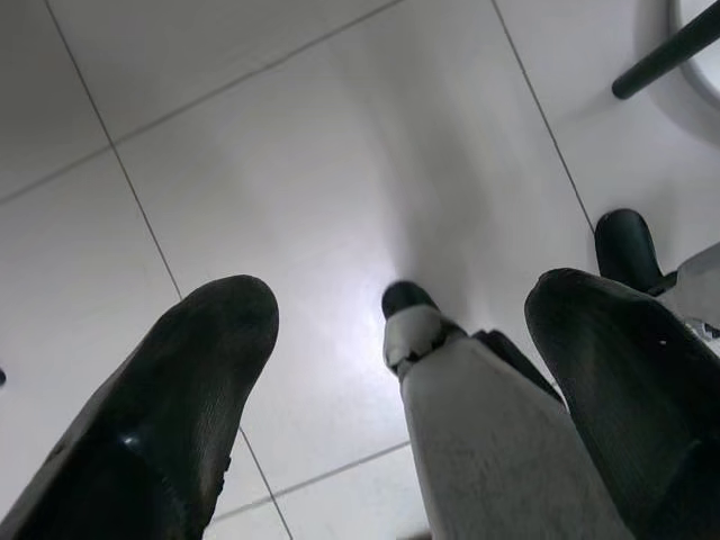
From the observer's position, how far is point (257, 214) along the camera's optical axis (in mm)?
639

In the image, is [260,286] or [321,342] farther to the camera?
[321,342]

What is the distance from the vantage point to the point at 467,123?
2.030 ft

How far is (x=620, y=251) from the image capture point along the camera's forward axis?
0.605 m

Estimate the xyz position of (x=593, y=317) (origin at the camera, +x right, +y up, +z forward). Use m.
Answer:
(0.039, -0.008, 0.078)

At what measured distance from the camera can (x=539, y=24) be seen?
1.975 feet

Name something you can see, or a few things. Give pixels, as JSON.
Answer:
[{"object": "tiled floor", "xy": [280, 136]}]

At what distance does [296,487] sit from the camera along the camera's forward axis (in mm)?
671

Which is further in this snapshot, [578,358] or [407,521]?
[407,521]

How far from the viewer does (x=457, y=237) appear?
620 millimetres

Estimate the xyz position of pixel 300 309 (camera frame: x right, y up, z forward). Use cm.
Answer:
(-8.9, -5.8, 64.8)

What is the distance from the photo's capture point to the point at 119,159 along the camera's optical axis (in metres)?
0.648

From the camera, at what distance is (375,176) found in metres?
0.623

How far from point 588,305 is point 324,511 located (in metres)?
0.692

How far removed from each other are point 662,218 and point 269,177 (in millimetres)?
532

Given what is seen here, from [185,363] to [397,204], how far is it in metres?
0.569

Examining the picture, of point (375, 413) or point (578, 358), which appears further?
point (375, 413)

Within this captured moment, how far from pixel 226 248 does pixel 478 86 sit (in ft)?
1.350
